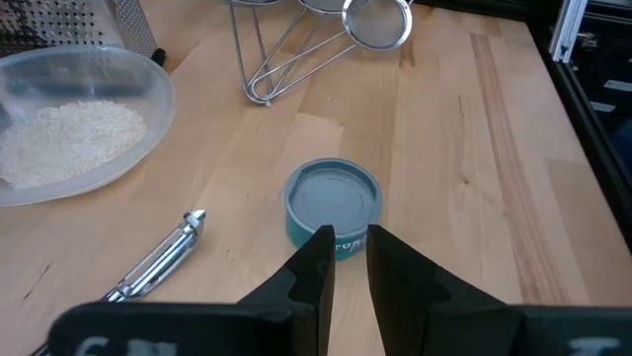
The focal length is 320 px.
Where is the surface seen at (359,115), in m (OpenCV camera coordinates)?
(0.041, -0.065, 0.317)

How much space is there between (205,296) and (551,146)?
1.107ft

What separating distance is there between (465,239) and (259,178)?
0.539ft

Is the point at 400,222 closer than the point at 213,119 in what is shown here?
Yes

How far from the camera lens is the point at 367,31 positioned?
0.390m

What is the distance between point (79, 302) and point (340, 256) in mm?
159

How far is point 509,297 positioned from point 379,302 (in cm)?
17.0

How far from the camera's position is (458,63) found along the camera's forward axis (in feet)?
1.303

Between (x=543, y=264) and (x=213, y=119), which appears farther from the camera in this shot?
(x=213, y=119)

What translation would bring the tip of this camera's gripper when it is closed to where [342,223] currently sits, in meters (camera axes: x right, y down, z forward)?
(0.005, 0.008, 0.095)

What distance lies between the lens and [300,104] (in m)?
0.320

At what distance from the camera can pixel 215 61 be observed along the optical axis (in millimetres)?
356

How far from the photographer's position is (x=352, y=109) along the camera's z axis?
1.055 feet

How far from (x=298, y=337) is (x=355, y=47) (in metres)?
0.409

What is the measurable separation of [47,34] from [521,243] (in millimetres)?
420

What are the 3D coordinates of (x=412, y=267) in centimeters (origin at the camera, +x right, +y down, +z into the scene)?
(2.2, 2.0, 7.4)

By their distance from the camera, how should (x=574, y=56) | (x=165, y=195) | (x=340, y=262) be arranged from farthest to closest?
(x=574, y=56) > (x=165, y=195) > (x=340, y=262)

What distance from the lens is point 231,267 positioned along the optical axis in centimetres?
20.8

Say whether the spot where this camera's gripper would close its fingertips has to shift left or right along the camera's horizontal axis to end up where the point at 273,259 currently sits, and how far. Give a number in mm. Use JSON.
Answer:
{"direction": "left", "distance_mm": 41}

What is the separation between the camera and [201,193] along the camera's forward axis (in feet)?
0.798

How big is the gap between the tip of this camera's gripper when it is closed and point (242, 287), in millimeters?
118

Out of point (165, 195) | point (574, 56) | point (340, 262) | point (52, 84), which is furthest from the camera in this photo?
point (574, 56)

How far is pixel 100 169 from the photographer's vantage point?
7.81 inches

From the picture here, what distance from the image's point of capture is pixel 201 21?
413 mm

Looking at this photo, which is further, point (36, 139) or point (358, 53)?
point (358, 53)

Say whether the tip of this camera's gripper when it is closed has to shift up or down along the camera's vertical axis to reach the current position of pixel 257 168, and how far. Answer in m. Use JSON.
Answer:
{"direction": "up", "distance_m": 0.029}

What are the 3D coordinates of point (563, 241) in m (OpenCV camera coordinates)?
(0.187, 0.046, 0.242)
